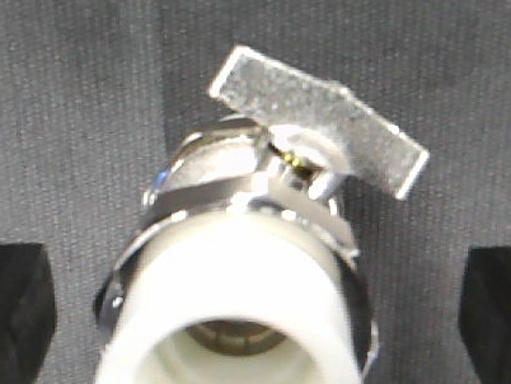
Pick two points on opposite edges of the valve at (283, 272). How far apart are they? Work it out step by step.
Real size ≈ 4.0 cm
Edge pixels: (136, 236), (367, 293)
Size in pixels = √((367 - 136)² + (293 - 236)²) = 238 px
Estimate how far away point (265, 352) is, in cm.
11.7
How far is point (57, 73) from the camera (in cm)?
17.3
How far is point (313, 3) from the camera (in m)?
0.166
